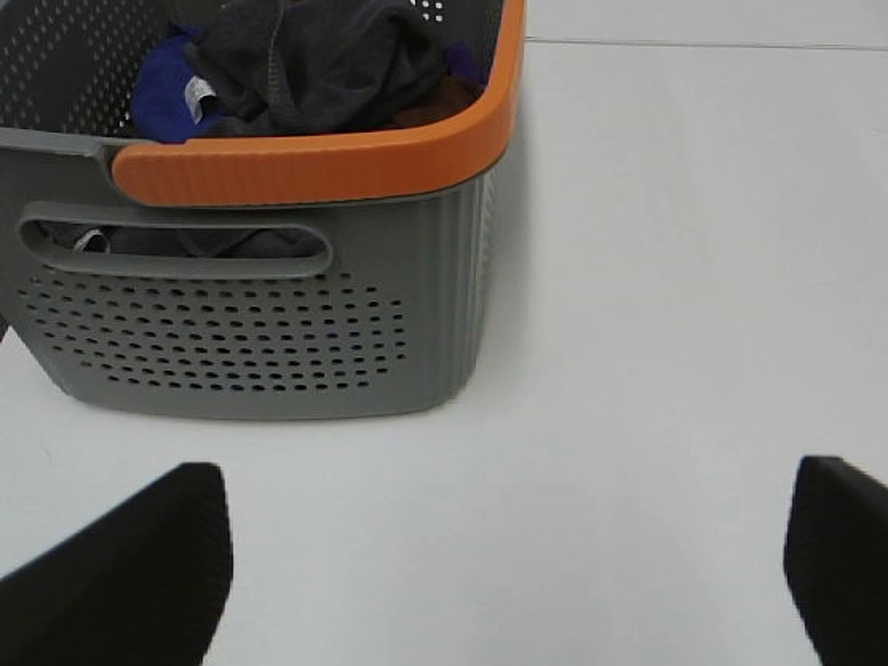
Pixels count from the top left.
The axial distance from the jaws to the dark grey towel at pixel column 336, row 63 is 15.3 inches.
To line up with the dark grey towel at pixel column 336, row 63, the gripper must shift left.
